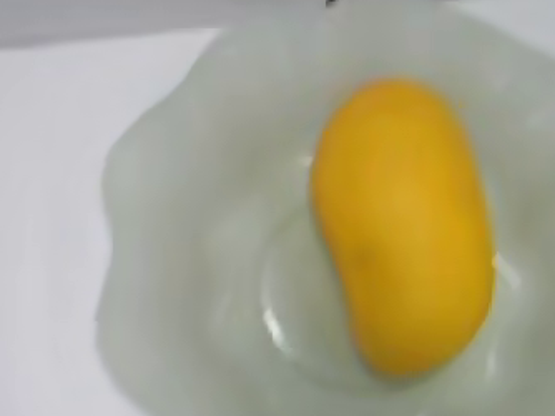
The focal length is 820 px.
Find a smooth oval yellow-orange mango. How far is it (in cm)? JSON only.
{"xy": [399, 198], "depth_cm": 29.4}
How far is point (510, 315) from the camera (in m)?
0.336
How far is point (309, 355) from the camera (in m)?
0.339
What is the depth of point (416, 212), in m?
0.293
